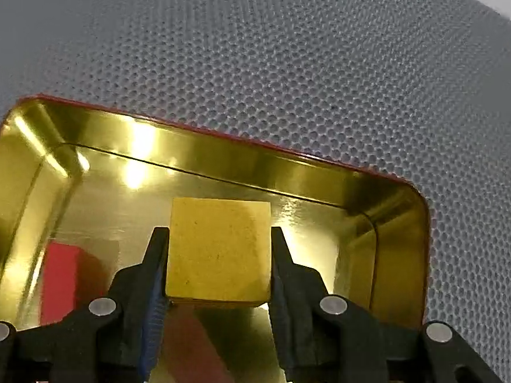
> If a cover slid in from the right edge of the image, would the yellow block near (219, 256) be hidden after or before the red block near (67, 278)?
before
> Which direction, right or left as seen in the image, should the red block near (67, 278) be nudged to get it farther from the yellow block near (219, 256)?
left
